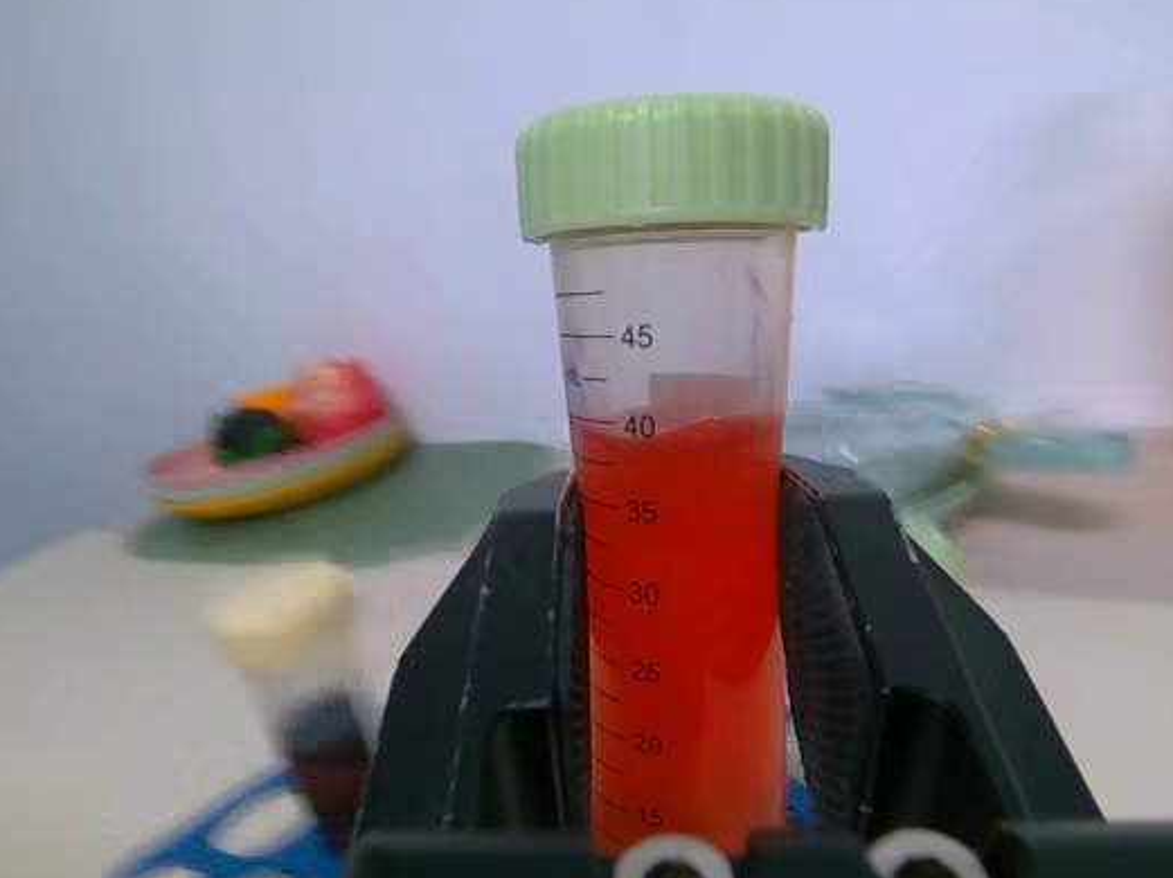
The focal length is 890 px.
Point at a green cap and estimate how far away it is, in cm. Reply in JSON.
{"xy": [674, 160], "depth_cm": 7.7}
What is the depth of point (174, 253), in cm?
79.7
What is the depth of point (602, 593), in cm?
9.7
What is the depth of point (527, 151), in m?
0.084
